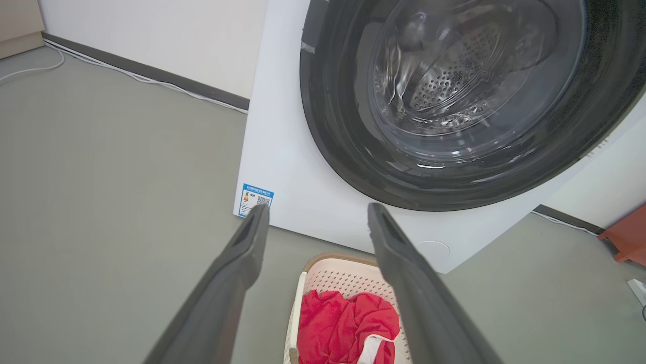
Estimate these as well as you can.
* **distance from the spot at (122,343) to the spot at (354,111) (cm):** 53.3
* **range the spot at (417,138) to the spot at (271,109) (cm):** 27.5
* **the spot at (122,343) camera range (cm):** 37.9
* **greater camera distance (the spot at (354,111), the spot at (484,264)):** spot at (484,264)
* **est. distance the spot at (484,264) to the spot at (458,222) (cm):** 46.1
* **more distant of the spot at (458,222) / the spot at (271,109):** spot at (458,222)
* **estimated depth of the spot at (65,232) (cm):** 45.4
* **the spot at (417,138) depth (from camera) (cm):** 46.6
